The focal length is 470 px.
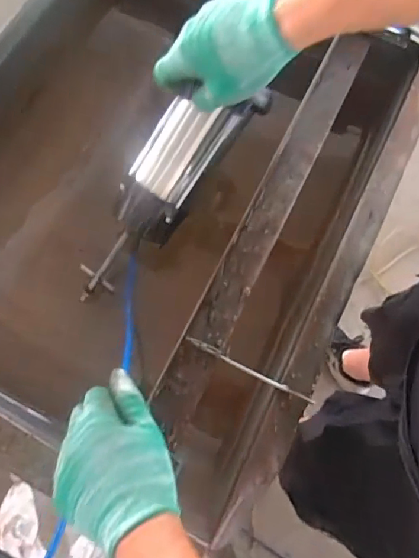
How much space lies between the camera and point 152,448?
0.407 m

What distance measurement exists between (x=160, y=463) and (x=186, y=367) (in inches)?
5.65

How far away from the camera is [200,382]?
20.84 inches

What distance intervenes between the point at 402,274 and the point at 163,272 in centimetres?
85.6

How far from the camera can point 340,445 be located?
0.600 m

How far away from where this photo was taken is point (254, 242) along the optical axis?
0.567 m

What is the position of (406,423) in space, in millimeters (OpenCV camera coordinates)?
(200, 145, 528)

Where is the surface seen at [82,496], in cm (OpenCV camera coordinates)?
(-10.7, 17.6, 40.0)

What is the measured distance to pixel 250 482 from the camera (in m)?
0.510

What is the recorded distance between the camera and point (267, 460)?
523mm

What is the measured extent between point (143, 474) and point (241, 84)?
337 mm

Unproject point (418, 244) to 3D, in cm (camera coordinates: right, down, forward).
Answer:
(58.3, -10.9, 138.3)

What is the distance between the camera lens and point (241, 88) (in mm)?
405

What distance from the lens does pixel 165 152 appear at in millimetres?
534

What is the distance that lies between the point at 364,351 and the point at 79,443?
3.070 feet

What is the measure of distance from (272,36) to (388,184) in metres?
0.309

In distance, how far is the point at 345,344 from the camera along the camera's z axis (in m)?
1.232
